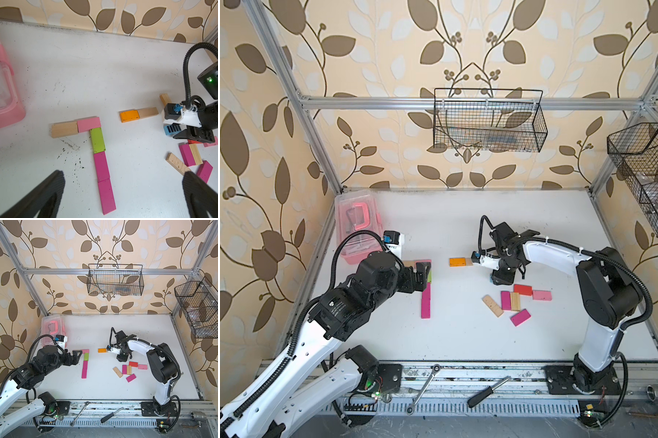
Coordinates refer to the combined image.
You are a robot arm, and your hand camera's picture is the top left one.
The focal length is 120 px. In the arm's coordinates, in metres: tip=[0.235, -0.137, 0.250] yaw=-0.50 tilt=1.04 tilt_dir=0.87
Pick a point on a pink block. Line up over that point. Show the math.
Pink block: pixel (89, 123)
Spot straight below the gripper: (93, 183)
Gap right in the image: about -0.028 m
Gap up in the image: about 0.131 m
Image right, in the arm's axes = (cos(yaw), sin(yaw)) = (cos(-0.50), sin(-0.50)) = (0.878, -0.479)
Image up, in the arm's axes = (-sin(yaw), cos(yaw)) = (0.479, 0.878)
Move = gap right * image right + gap up * image up = -0.028 * (0.878, -0.479) + 0.131 * (0.479, 0.878) = (0.038, 0.128) m
New position = tip + move = (0.235, -0.137) + (0.038, 0.128) = (0.273, -0.009) m
Distance to move = sqrt(0.038^2 + 0.128^2) = 0.134 m
Already lined up (within 0.02 m)? 0.134 >= 0.02, so no
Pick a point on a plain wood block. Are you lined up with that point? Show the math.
Plain wood block: pixel (62, 129)
Spot straight below the gripper: (93, 183)
Gap right in the image: about -0.089 m
Gap up in the image: about 0.110 m
Image right, in the arm's axes = (cos(yaw), sin(yaw)) = (cos(-0.50), sin(-0.50)) = (0.878, -0.479)
Image up, in the arm's axes = (-sin(yaw), cos(yaw)) = (0.479, 0.878)
Move = gap right * image right + gap up * image up = -0.089 * (0.878, -0.479) + 0.110 * (0.479, 0.878) = (-0.025, 0.139) m
New position = tip + move = (0.235, -0.137) + (-0.025, 0.139) = (0.210, 0.002) m
Distance to move = sqrt((-0.025)^2 + 0.139^2) = 0.141 m
Lined up (within 0.02 m)? 0.141 >= 0.02, so no
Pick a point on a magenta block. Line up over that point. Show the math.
Magenta block: pixel (101, 166)
Spot straight below the gripper: (93, 183)
Gap right in the image: about 0.014 m
Gap up in the image: about 0.033 m
Image right, in the arm's axes = (cos(yaw), sin(yaw)) = (cos(-0.50), sin(-0.50)) = (0.878, -0.479)
Image up, in the arm's axes = (-sin(yaw), cos(yaw)) = (0.479, 0.878)
Move = gap right * image right + gap up * image up = 0.014 * (0.878, -0.479) + 0.033 * (0.479, 0.878) = (0.028, 0.022) m
New position = tip + move = (0.235, -0.137) + (0.028, 0.022) = (0.263, -0.115) m
Distance to move = sqrt(0.028^2 + 0.022^2) = 0.036 m
Already lined up (within 0.02 m)? 0.036 >= 0.02, so no
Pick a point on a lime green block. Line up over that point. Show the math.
Lime green block: pixel (97, 140)
Spot straight below the gripper: (93, 183)
Gap right in the image: about -0.001 m
Gap up in the image: about 0.091 m
Image right, in the arm's axes = (cos(yaw), sin(yaw)) = (cos(-0.50), sin(-0.50)) = (0.878, -0.479)
Image up, in the arm's axes = (-sin(yaw), cos(yaw)) = (0.479, 0.878)
Move = gap right * image right + gap up * image up = -0.001 * (0.878, -0.479) + 0.091 * (0.479, 0.878) = (0.043, 0.080) m
New position = tip + move = (0.235, -0.137) + (0.043, 0.080) = (0.278, -0.057) m
Distance to move = sqrt(0.043^2 + 0.080^2) = 0.091 m
Already lined up (within 0.02 m)? 0.091 >= 0.02, so no
